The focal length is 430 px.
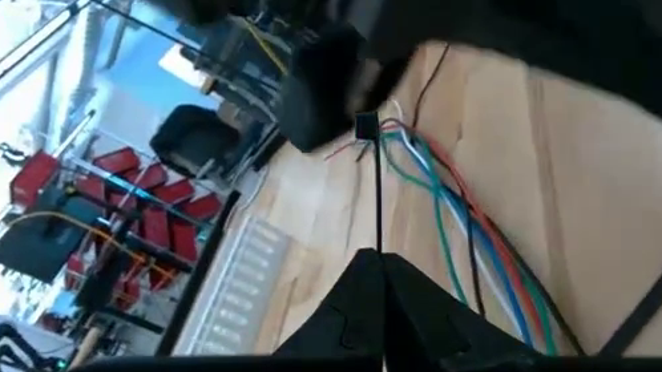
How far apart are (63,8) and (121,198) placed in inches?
62.19

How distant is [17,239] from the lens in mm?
2640

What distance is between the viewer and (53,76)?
337.6cm

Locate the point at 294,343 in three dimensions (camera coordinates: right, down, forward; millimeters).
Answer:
(-5, 22, 61)

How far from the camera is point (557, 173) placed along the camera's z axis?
0.573 feet

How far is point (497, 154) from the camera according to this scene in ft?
0.708

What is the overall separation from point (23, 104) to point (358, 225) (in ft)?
12.490

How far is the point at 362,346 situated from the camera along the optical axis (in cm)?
5.9

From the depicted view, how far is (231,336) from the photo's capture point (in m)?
0.358

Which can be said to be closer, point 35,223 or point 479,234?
point 479,234

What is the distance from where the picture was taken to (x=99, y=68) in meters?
3.425

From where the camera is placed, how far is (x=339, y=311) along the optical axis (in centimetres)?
7.1

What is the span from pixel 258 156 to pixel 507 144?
577mm

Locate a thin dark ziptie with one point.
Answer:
(379,191)

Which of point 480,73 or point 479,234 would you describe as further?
point 480,73

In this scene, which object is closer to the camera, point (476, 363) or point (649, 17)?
point (476, 363)

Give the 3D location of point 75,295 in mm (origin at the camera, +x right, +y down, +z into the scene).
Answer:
(-1576, 678, 2686)

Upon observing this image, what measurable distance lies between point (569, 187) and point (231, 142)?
3194 mm
